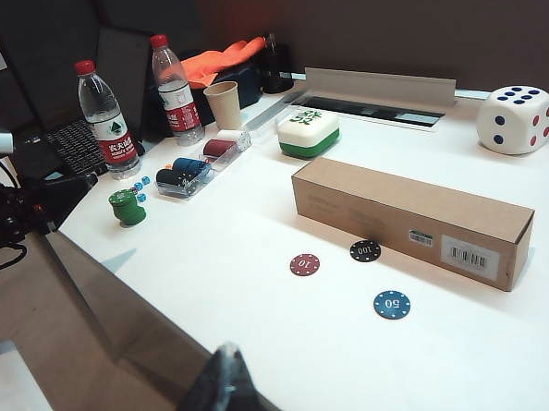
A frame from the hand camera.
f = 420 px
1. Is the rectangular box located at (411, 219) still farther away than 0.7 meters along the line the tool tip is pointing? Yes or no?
No
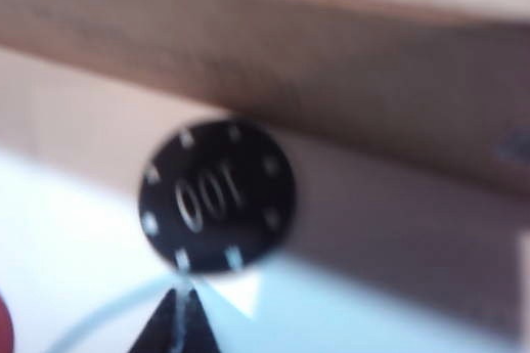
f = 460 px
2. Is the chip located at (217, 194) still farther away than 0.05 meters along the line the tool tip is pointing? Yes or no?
No
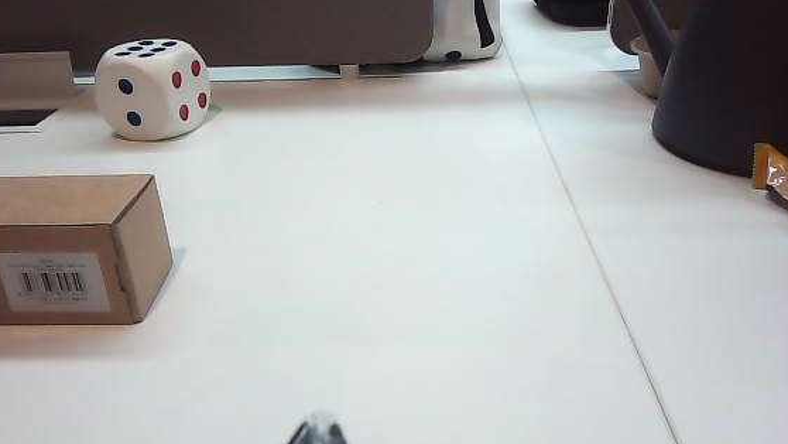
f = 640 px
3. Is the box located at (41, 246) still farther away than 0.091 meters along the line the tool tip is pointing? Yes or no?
Yes
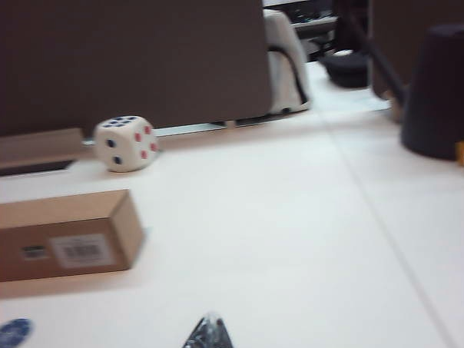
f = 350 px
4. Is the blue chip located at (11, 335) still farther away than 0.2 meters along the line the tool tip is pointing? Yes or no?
No
